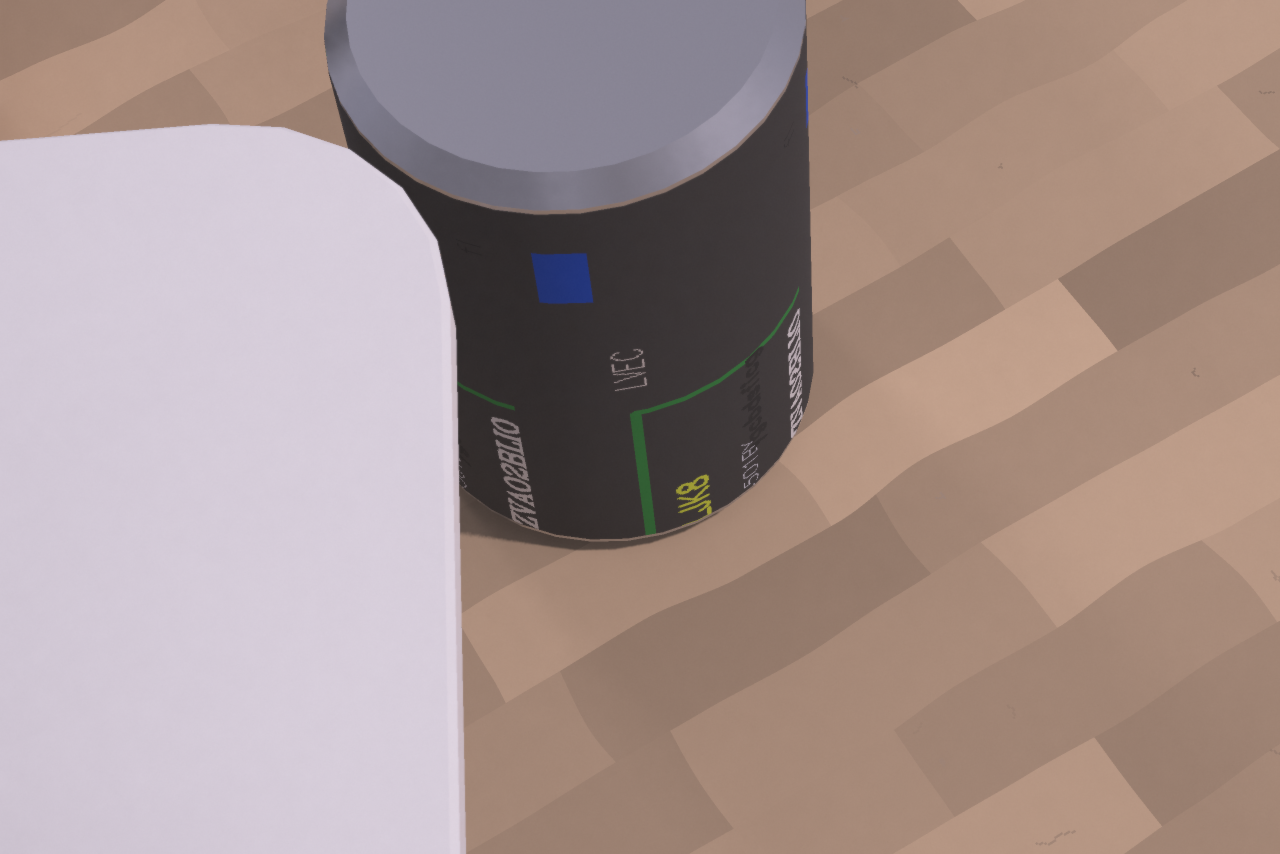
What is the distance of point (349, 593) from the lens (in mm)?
319

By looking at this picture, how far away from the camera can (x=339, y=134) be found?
0.546 meters

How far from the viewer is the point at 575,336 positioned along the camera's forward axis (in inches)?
17.03

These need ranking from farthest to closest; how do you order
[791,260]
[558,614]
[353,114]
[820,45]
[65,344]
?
[820,45]
[558,614]
[791,260]
[353,114]
[65,344]

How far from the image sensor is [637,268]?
419 millimetres

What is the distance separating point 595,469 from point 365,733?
0.163 m

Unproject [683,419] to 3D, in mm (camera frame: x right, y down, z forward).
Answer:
(7, -1, 460)

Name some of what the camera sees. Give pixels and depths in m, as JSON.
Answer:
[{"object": "can", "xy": [602, 239], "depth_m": 0.410}]

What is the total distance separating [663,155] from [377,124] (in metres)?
0.044

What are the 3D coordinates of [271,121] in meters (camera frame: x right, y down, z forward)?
(-0.073, -0.061, 0.549)

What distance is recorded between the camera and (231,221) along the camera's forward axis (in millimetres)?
347

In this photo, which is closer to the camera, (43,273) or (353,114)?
(43,273)

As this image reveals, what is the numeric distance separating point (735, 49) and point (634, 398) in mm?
66

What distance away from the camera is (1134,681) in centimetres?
47.5

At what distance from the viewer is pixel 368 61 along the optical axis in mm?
415

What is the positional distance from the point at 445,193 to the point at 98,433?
9.0 cm

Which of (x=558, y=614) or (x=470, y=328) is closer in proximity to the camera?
(x=470, y=328)

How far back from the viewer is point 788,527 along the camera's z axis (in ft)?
1.622
